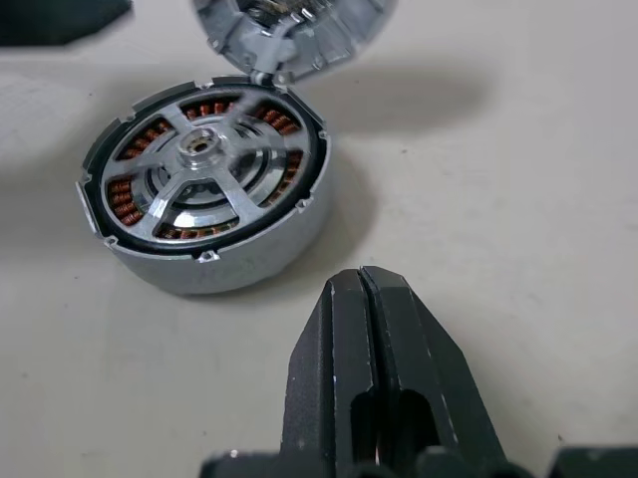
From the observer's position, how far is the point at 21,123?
22.1 centimetres

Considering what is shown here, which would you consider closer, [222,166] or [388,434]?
[388,434]

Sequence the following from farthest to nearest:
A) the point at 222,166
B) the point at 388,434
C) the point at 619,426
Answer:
the point at 222,166, the point at 619,426, the point at 388,434

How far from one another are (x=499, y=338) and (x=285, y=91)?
125mm

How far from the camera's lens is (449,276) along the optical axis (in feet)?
0.466

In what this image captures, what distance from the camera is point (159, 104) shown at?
169 mm

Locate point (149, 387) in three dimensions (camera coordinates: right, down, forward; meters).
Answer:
(-0.055, 0.050, 0.130)

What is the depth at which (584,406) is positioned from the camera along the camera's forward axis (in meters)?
0.114

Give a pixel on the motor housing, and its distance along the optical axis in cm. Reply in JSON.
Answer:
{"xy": [224, 261], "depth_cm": 12.9}

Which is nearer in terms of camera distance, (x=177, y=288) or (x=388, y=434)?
(x=388, y=434)

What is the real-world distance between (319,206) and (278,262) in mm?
25

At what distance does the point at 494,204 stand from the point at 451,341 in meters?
0.107

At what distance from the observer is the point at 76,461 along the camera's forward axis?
0.118m

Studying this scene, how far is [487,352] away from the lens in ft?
0.411

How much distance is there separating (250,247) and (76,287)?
82mm

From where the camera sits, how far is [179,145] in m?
0.151

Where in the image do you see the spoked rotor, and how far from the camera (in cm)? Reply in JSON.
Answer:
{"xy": [196, 148], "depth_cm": 14.9}

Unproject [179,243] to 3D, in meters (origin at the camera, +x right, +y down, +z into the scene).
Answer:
(-0.044, 0.001, 0.130)

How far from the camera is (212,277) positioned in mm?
135
